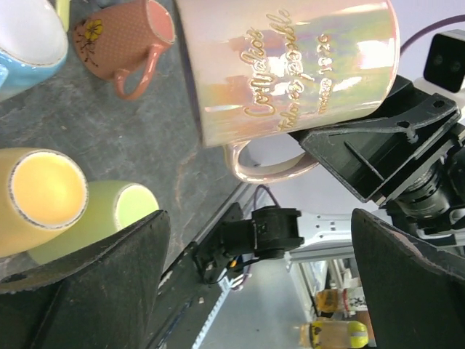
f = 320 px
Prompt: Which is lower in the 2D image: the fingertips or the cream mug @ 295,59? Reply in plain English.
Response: In the 2D image, the fingertips appear lower than the cream mug @ 295,59.

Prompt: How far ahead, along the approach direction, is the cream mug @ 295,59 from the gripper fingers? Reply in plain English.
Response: Ignoring sideways offset, the cream mug @ 295,59 is ahead of the fingertips along the approach axis by 2.2 in.

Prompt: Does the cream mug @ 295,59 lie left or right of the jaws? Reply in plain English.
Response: Aligning the TCP with the cream mug @ 295,59 requires a shift to the right.

